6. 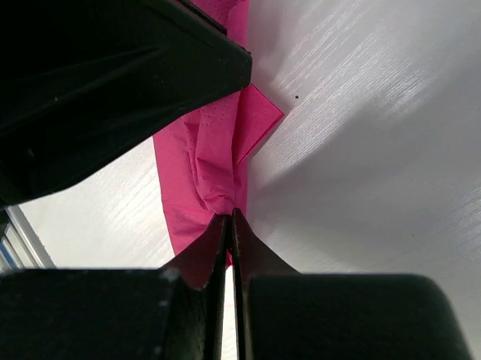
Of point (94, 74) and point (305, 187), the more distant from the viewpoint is point (305, 187).
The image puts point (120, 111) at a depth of 9.2 cm.
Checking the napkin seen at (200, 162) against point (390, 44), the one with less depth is point (390, 44).
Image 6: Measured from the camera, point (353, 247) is 13.3 cm away.
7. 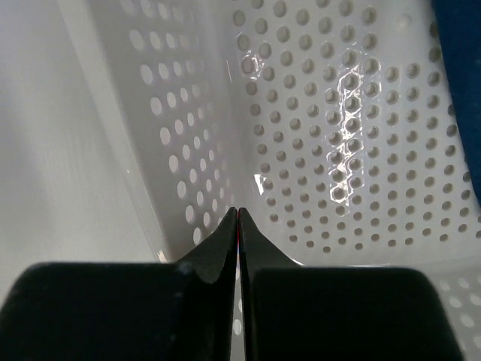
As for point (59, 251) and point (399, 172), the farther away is point (59, 251).
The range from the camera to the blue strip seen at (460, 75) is 14.7 cm.
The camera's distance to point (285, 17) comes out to 15.0 cm.
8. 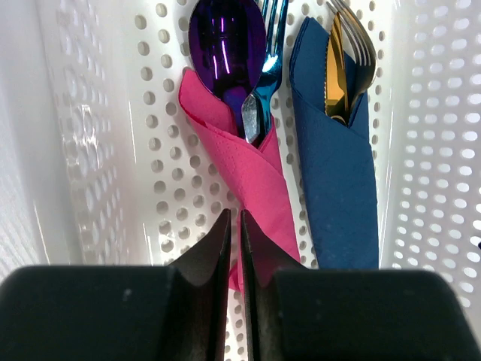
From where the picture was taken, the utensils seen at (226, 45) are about 14.4 cm away.
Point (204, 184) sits 17.9 cm from the camera.
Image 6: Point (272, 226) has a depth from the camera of 15.1 cm.
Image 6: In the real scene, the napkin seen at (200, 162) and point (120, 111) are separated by 5.3 cm, point to point.
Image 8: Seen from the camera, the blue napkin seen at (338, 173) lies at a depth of 19.5 cm.
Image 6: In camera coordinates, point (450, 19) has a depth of 9.8 cm.
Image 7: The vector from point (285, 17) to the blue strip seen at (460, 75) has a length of 9.3 cm.
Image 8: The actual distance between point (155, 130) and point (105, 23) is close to 5.6 cm.
